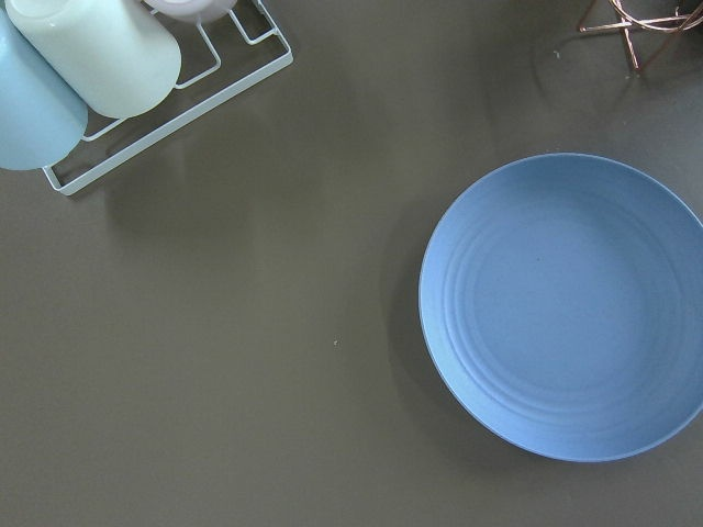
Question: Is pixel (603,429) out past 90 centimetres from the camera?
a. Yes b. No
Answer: b. No

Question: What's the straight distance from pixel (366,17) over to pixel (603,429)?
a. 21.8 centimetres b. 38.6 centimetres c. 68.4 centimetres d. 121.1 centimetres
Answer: b. 38.6 centimetres

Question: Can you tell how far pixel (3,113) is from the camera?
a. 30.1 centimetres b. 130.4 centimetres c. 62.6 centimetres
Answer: a. 30.1 centimetres

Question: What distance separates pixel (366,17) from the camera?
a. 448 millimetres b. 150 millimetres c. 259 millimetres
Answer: a. 448 millimetres

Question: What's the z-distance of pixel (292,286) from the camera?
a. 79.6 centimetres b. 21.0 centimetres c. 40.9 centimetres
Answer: c. 40.9 centimetres

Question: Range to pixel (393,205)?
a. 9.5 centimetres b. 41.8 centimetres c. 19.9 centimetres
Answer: b. 41.8 centimetres

